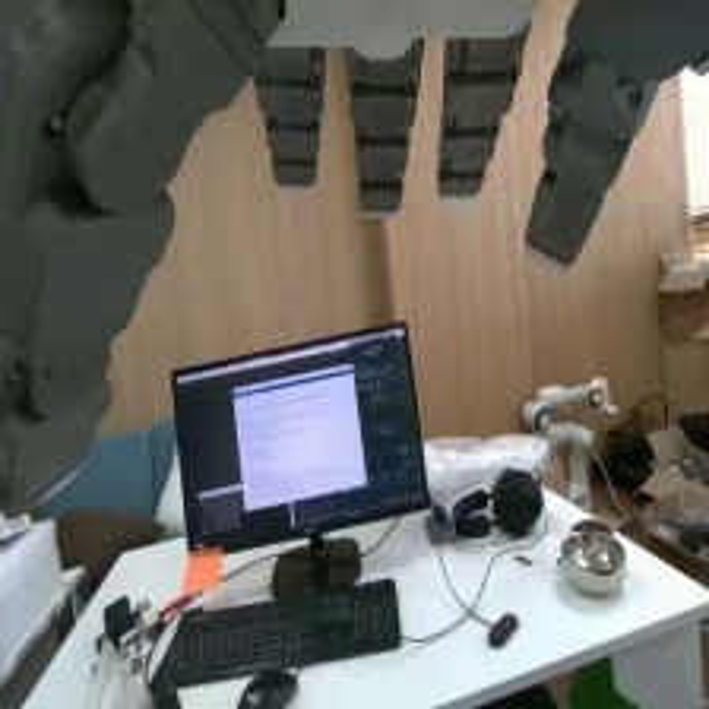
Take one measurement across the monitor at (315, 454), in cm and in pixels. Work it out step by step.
Real size ≈ 53.2 cm
Edge pixels: (182, 472), (418, 442)
Apparent size = √((418 − 182)² + (472 − 442)²) = 238 px
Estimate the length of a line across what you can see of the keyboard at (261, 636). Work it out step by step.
Real size ≈ 42.8 cm
Edge pixels: (172, 651), (397, 615)
Apparent size = √((397 − 172)² + (651 − 615)²) = 228 px
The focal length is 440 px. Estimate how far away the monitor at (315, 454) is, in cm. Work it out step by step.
Depth = focal length × real size ÷ apparent size = 440 × 53.2 ÷ 238 = 98.4 cm
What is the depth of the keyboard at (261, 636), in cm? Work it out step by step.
Depth = focal length × real size ÷ apparent size = 440 × 42.8 ÷ 228 = 82.6 cm
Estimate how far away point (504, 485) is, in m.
1.014
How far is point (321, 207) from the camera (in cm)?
270.7
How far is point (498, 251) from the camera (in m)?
2.675
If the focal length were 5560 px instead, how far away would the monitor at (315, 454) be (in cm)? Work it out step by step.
Depth = focal length × real size ÷ apparent size = 5560 × 53.2 ÷ 238 = 1242.8 cm
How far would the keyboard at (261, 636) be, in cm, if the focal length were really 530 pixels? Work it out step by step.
Depth = focal length × real size ÷ apparent size = 530 × 42.8 ÷ 228 = 99.5 cm
